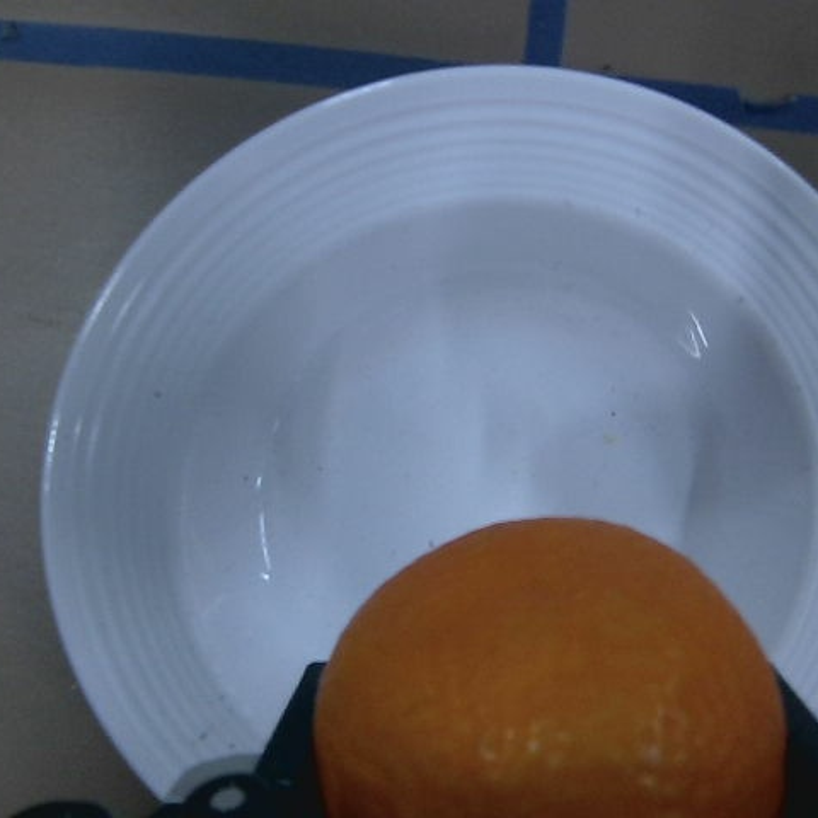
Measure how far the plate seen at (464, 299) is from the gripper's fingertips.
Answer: About 0.091 meters.
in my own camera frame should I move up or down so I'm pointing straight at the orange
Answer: Up.
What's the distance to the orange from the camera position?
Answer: About 0.113 meters.
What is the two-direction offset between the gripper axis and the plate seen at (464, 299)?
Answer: Left by 0.014 meters / up by 0.081 meters.
